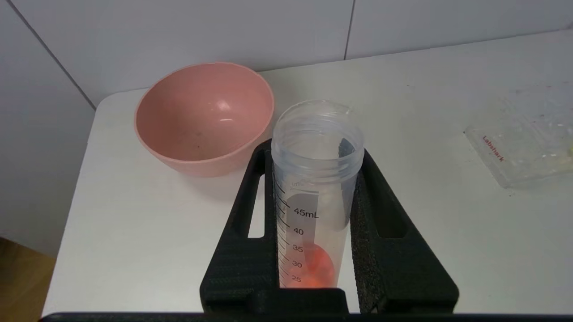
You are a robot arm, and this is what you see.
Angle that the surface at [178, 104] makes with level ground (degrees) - 66 deg
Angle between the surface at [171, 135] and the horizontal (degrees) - 59 deg
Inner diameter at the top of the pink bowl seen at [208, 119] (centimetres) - 14.4 cm
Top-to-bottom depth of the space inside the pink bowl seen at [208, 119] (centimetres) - 7.2 cm
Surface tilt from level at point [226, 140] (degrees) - 3 deg
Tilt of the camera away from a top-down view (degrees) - 33 deg
